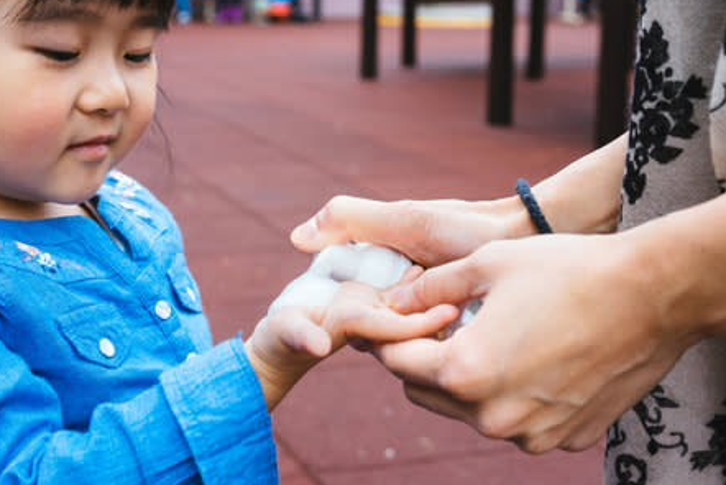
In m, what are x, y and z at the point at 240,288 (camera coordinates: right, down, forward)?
(-0.40, 0.15, 3.54)

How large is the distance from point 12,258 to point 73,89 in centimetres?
19

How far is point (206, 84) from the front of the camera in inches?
361

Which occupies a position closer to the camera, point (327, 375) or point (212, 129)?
point (327, 375)

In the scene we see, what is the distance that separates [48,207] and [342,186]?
12.2 feet

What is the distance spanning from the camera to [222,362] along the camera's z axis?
0.99m

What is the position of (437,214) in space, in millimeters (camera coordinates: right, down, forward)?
(84, -32, 1214)

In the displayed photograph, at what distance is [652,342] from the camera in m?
0.77

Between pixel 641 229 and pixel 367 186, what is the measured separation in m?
4.19

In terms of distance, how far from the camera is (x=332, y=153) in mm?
5774

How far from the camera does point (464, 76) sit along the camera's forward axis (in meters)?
9.86

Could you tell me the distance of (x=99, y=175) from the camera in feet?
3.80

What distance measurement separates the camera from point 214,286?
355 cm

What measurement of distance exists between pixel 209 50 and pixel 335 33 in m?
3.71

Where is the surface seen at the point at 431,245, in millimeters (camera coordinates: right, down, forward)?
(76, 3, 1207)

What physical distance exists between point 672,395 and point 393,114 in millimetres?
6404

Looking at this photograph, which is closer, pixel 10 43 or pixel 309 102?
pixel 10 43

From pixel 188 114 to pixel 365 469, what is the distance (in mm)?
5215

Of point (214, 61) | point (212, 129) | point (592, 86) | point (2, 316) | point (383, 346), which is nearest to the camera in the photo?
point (383, 346)

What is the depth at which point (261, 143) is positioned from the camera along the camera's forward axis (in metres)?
6.14

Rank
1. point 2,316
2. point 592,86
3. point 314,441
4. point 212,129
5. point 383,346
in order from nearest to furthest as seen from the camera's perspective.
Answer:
point 383,346, point 2,316, point 314,441, point 212,129, point 592,86

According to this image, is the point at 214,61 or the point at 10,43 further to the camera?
the point at 214,61

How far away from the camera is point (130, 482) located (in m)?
0.94
